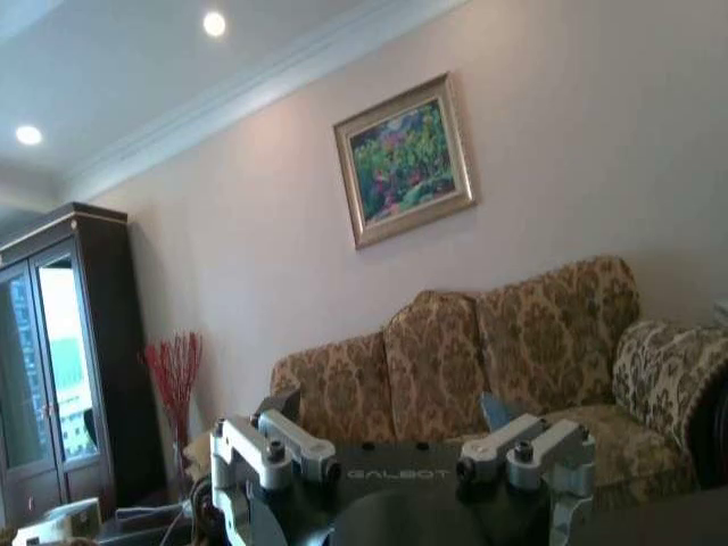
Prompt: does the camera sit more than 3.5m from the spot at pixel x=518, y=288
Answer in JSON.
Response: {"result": false}

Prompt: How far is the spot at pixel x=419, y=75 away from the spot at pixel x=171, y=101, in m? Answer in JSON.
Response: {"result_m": 1.80}

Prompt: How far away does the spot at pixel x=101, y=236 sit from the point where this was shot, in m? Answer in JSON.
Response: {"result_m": 2.70}

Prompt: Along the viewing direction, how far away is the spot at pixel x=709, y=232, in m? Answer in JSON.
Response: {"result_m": 1.95}

